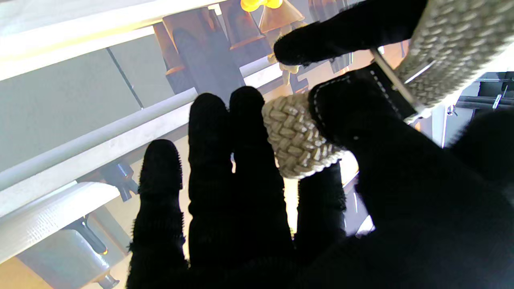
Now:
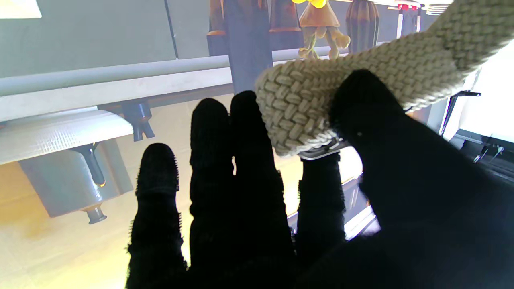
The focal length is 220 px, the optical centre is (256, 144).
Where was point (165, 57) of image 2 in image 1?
[129, 111]
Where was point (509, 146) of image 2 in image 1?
out of view
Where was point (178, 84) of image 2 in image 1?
[151, 133]
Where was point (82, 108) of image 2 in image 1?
[62, 187]
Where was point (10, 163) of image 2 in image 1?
[9, 259]
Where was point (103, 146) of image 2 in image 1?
[95, 216]
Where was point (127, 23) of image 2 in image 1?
[81, 92]
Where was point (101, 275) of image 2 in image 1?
out of view
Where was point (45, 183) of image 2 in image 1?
[48, 268]
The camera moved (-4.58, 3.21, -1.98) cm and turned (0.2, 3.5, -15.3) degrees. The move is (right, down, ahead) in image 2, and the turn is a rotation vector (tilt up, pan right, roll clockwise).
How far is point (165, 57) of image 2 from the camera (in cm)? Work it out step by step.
Same point in image 1: (129, 111)
Lens distortion: small
Corrected for the turn = (129, 111) rotated by (-0.2, -3.5, 15.3) degrees = (124, 75)
Disparity in x = 124 - 165 = -41 px
Pixels from centre = 124 - 256 = -132 px
Depth = (focal length * move right - pixels from centre * move ahead) / disparity = (220 * (-4.58) - (-132) * (-1.98)) / (-41) = (-1007.6 - 261.36) / (-41) = -1268.96 / (-41) = 31.0 cm
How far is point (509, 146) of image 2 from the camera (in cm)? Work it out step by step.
Same point in image 1: out of view, so can't triangulate
Depth ≈ 312.9 cm
